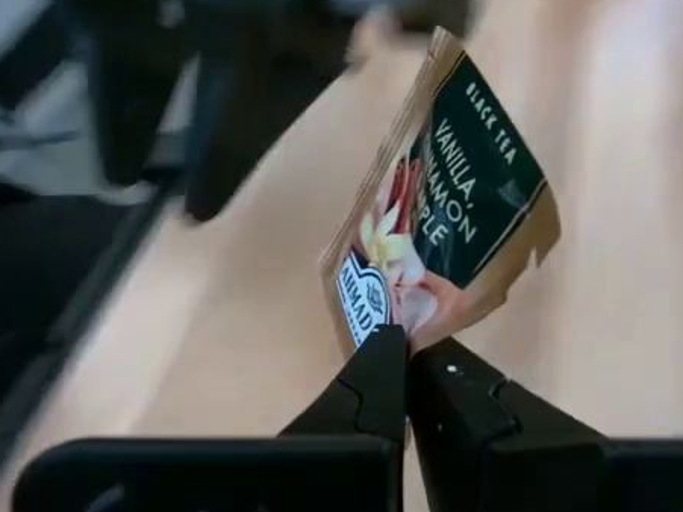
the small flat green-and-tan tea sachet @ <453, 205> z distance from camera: 10.2 cm.
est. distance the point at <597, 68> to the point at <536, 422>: 21.2 cm.
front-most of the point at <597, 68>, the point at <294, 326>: The point at <294, 326>.
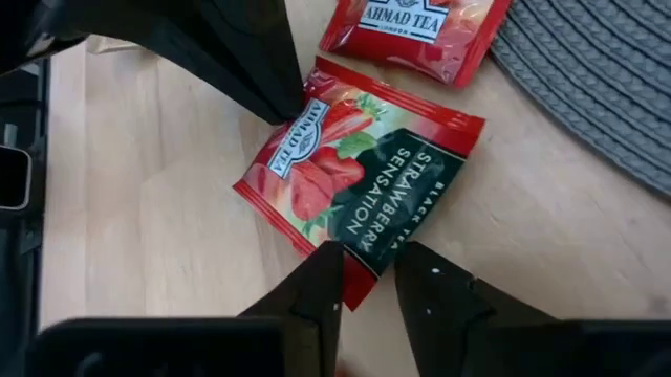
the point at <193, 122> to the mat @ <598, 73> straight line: 15.1 cm.
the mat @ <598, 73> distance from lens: 9.0 cm.
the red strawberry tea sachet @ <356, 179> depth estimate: 10.6 cm.
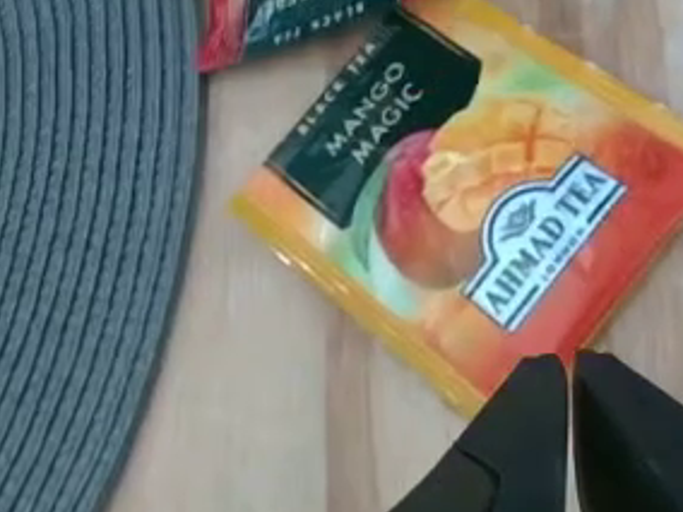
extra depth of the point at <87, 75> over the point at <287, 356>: 4.6 cm.
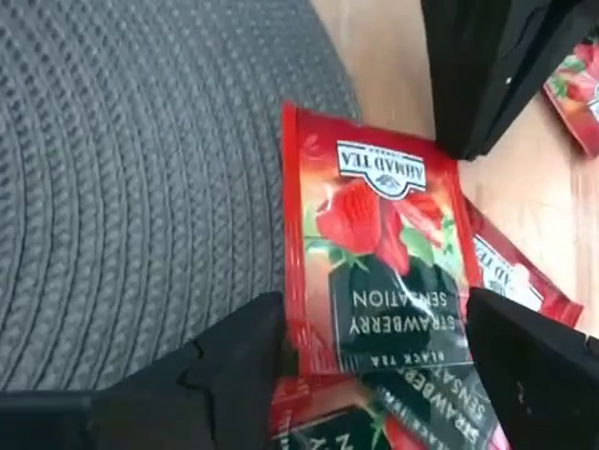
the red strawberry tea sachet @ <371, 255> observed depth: 11.3 cm.
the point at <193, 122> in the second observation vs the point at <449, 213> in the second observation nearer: The point at <449, 213> in the second observation.
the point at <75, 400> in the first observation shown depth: 20.0 cm.
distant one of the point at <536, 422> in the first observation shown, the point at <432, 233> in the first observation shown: The point at <432, 233> in the first observation shown.
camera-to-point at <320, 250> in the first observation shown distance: 20.7 cm.
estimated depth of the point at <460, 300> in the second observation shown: 6.5 cm.
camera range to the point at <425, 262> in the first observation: 10.6 cm.
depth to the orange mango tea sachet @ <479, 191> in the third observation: 14.2 cm.
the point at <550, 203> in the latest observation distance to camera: 15.4 cm.
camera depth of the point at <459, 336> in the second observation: 6.3 cm.
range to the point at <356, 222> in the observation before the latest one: 15.3 cm.
